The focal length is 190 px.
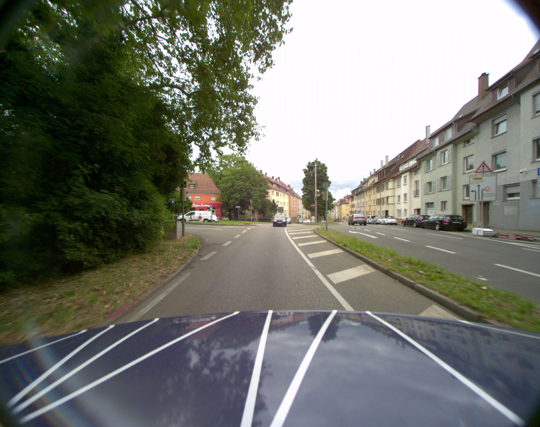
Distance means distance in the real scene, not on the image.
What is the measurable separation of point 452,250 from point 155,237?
1234cm

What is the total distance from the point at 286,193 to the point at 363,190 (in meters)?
25.9

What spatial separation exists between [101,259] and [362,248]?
9216 mm

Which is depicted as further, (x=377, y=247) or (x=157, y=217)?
(x=377, y=247)

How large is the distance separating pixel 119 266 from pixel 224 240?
6822 mm

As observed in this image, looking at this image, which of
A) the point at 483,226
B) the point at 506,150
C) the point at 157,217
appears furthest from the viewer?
the point at 483,226

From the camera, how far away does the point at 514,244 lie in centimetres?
986

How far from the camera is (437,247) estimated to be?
360 inches

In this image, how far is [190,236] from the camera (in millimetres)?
13423

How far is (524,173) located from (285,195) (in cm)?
5727

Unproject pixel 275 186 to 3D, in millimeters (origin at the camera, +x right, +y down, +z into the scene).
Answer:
(1566, -9437, 62081)

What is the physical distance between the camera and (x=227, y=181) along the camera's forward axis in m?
43.0

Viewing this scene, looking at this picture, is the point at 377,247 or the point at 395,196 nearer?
the point at 377,247

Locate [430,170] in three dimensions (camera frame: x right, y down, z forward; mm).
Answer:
(21980, -6302, 26217)

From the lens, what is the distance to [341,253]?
7883mm

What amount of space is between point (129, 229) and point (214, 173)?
54.6 m

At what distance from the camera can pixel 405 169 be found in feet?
112

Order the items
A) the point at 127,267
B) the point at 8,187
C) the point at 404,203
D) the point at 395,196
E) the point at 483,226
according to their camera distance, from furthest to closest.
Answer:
the point at 395,196
the point at 404,203
the point at 483,226
the point at 127,267
the point at 8,187

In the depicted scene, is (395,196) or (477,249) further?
(395,196)

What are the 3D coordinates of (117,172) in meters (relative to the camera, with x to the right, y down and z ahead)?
(-4.83, -1.35, 5.95)

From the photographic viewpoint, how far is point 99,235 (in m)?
4.96

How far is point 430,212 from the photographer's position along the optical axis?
1028 inches

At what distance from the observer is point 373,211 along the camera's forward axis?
50.8m
